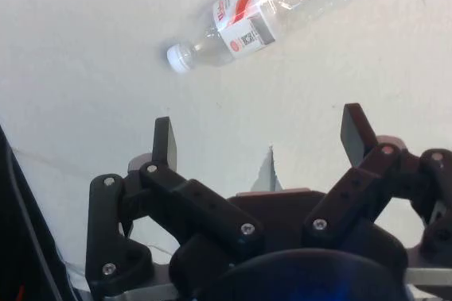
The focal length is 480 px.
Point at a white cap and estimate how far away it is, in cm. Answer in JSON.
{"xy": [180, 67], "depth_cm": 55.5}
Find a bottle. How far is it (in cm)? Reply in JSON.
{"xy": [251, 17], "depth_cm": 49.6}
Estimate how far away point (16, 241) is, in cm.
138.9
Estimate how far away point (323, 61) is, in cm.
59.9
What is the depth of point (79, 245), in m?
0.88
